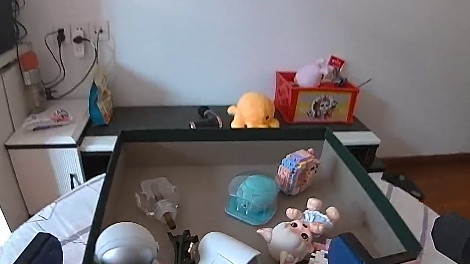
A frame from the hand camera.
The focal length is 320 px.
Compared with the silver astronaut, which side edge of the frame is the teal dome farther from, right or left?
Left.
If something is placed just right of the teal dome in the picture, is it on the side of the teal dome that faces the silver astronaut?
No.
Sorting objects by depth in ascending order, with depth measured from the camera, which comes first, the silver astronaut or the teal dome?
The silver astronaut.
